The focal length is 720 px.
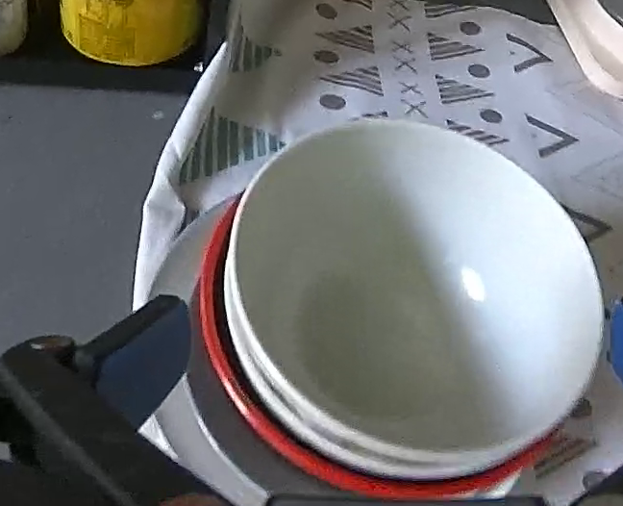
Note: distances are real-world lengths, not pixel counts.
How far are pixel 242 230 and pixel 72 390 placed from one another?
0.585ft

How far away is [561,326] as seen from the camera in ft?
0.936

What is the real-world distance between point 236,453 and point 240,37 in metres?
0.303

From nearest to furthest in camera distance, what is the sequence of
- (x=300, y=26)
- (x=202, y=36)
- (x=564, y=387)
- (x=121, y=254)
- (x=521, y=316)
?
(x=564, y=387), (x=521, y=316), (x=121, y=254), (x=202, y=36), (x=300, y=26)

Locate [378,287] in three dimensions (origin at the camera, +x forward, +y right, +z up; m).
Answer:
(0.335, 0.031, -0.016)

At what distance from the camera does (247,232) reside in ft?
0.886

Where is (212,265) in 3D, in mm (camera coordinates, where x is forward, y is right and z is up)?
(281, -39, -5)

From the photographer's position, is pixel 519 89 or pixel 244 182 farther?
pixel 519 89

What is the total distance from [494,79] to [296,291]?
0.303 m

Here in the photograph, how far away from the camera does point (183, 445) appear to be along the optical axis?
0.301m

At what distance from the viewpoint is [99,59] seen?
426 mm

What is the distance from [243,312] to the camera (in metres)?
0.245

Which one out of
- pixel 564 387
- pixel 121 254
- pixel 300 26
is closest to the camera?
pixel 564 387

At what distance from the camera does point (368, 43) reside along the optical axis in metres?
0.523

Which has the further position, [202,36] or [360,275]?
[202,36]

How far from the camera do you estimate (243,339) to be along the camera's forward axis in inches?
10.04

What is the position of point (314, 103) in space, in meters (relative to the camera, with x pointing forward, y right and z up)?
(0.478, 0.002, 0.100)

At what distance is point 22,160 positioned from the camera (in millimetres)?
411

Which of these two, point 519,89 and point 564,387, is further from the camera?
point 519,89

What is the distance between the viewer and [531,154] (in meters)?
0.497

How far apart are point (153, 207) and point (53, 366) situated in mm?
310

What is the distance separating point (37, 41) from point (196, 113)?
0.133 meters

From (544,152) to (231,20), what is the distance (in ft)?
0.797
